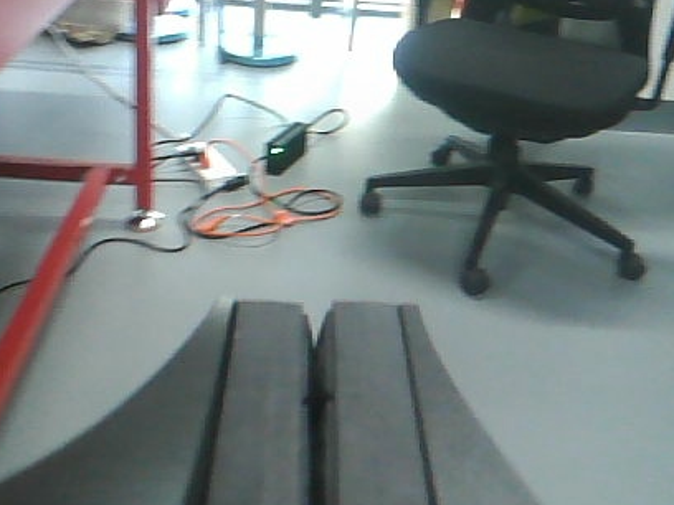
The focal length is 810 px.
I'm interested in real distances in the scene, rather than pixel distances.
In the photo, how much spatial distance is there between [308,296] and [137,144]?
1.696 ft

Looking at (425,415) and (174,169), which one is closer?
(425,415)

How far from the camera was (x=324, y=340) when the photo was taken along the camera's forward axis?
0.106 m

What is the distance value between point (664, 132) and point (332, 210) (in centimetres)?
127.3

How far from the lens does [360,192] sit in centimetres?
213.3

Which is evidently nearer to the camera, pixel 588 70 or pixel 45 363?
pixel 45 363

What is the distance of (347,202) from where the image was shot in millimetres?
2075

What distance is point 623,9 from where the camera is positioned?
74.94 inches

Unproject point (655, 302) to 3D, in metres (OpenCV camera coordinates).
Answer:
(0.670, 0.103, 1.790)

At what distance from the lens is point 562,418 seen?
56.58 inches

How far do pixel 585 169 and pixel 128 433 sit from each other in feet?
7.274

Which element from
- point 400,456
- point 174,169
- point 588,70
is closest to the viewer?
point 400,456

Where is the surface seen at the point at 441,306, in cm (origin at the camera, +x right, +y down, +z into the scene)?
(21.4, 10.8, 170.4)

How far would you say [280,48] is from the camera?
10.160ft

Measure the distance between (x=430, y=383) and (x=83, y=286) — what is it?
163.4 cm

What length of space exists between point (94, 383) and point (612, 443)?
0.861 m

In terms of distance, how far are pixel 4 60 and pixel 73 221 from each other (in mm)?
891

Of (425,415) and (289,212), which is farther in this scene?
(289,212)

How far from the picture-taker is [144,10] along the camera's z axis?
5.105 feet

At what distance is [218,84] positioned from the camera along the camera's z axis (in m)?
2.789

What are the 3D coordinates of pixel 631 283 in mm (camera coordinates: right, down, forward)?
(646, 64, 1852)

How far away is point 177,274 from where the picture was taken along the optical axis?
1.717 m

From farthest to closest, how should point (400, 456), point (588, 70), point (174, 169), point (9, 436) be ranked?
point (174, 169)
point (588, 70)
point (9, 436)
point (400, 456)
